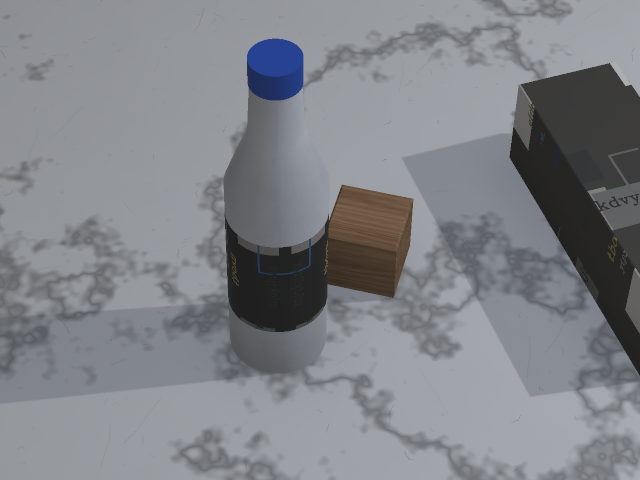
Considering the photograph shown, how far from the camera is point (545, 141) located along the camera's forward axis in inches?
44.41

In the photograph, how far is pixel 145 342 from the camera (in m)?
1.09

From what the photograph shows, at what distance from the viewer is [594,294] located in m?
1.11

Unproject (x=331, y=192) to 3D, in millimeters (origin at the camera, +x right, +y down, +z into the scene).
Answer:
(8, -32, 1176)

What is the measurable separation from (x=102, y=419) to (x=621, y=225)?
0.33 m

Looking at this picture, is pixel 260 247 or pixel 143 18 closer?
pixel 260 247

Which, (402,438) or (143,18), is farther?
(143,18)

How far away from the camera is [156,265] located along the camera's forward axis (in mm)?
1130

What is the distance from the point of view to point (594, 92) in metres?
1.14

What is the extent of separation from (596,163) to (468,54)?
203 millimetres

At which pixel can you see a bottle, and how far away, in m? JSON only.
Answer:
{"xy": [276, 221], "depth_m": 0.971}

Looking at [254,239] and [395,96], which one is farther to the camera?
[395,96]

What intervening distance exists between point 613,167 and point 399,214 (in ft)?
0.45

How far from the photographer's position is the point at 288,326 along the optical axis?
3.411 feet

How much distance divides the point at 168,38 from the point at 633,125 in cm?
35.6

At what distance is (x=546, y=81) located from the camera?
1150 millimetres

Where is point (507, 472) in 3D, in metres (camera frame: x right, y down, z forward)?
(0.110, 0.136, 1.025)

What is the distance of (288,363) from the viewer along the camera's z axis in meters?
1.07
